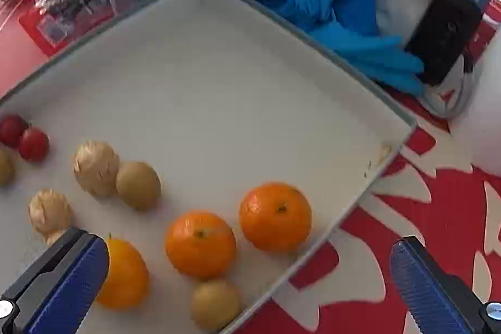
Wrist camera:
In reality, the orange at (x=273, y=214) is 0.04 m wide.
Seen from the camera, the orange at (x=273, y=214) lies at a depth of 0.16 m.
